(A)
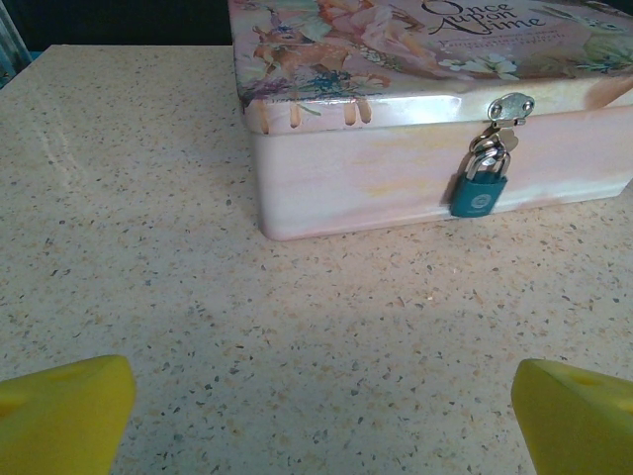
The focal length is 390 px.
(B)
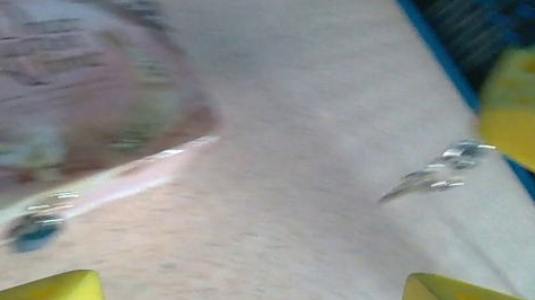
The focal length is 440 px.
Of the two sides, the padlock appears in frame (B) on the left.
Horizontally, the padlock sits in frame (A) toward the right.
